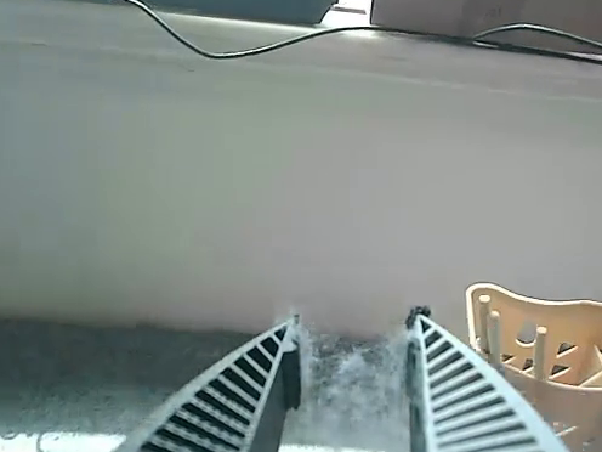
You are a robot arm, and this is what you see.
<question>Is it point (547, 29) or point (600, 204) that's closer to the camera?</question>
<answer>Point (547, 29)</answer>
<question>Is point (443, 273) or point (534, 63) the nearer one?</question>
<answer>Point (534, 63)</answer>
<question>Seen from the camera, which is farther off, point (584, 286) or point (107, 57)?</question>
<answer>Point (584, 286)</answer>
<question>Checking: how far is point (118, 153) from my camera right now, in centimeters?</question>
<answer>Around 44.1 centimetres</answer>
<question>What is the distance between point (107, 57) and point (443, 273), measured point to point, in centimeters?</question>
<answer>Around 32.1 centimetres</answer>
